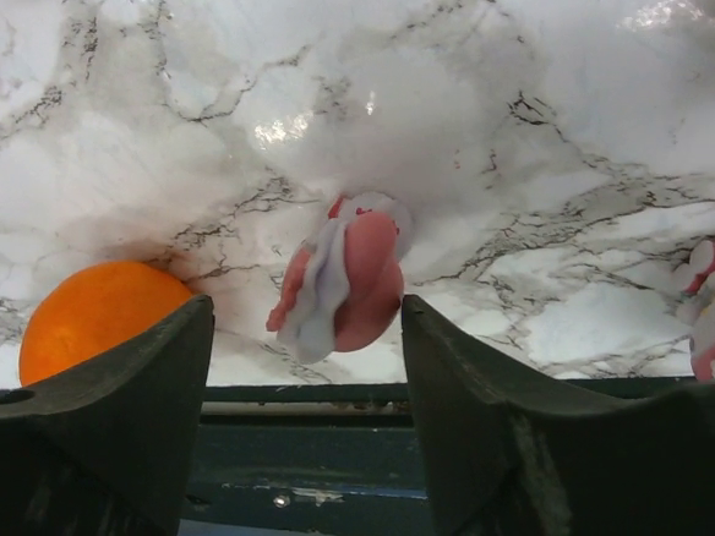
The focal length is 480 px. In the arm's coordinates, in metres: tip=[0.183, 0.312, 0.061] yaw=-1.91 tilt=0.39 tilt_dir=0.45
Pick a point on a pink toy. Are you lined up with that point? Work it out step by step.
Pink toy: pixel (340, 296)
Where the gripper would land: (306, 308)
Error right in the picture ≈ 0.011 m
Error up in the picture ≈ 0.007 m
Picture right, in the arm's axes = (cos(yaw), sin(yaw)) = (cos(-1.91), sin(-1.91)) = (-0.333, -0.943)
Picture up, in the arm's axes = (-sin(yaw), cos(yaw)) = (0.943, -0.333)
Move = error right * picture right + error up * picture up = 0.011 * (-0.333, -0.943) + 0.007 * (0.943, -0.333) = (0.003, -0.013) m
Target = tip + move = (0.183, 0.312) + (0.003, -0.013) = (0.186, 0.299) m
Length of the move = sqrt(0.003^2 + (-0.013)^2) = 0.013 m
Lined up (within 0.02 m)? 0.013 < 0.02, so yes
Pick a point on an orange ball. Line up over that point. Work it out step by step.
Orange ball: pixel (109, 302)
Where the gripper would land: (306, 308)
Error right in the picture ≈ -0.082 m
Error up in the picture ≈ -0.022 m
Picture right, in the arm's axes = (cos(yaw), sin(yaw)) = (cos(-1.91), sin(-1.91)) = (-0.333, -0.943)
Picture up, in the arm's axes = (-sin(yaw), cos(yaw)) = (0.943, -0.333)
Move = error right * picture right + error up * picture up = -0.082 * (-0.333, -0.943) + (-0.022) * (0.943, -0.333) = (0.007, 0.085) m
Target = tip + move = (0.183, 0.312) + (0.007, 0.085) = (0.190, 0.397) m
Length of the move = sqrt(0.007^2 + 0.085^2) = 0.085 m
Lined up before the move (within 0.02 m)? 0.085 >= 0.02, so no
